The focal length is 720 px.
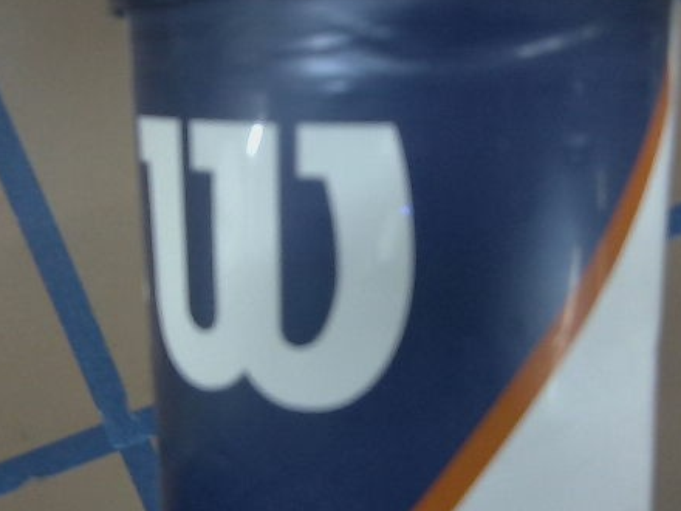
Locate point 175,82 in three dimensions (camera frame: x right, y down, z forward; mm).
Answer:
(-18, -19, 79)

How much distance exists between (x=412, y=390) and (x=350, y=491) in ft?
0.045

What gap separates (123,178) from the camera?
8.15 inches

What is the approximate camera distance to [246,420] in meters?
0.083

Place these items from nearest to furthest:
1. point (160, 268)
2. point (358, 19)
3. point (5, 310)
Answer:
point (358, 19), point (160, 268), point (5, 310)

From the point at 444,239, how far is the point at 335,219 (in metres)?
0.011

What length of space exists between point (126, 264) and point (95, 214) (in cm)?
1.7

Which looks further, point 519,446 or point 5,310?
point 5,310

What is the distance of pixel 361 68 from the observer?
0.228 ft

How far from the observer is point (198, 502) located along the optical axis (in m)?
0.094

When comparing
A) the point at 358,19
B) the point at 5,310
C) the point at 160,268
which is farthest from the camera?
the point at 5,310

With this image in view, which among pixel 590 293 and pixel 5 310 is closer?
pixel 590 293

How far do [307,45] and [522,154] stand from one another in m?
0.025

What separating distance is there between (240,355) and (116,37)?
0.150m

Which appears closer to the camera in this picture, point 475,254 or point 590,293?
point 475,254

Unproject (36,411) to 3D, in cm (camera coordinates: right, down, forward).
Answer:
(-9.1, 4.7, 21.5)

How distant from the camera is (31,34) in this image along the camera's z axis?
0.648 feet

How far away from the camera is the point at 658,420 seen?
241 millimetres

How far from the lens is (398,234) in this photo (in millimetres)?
73

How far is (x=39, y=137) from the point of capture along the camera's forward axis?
20.2 centimetres

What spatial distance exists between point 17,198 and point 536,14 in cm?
17.4

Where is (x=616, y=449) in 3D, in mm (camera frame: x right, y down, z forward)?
(45, 32, 121)

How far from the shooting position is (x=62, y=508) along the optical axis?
0.221 meters
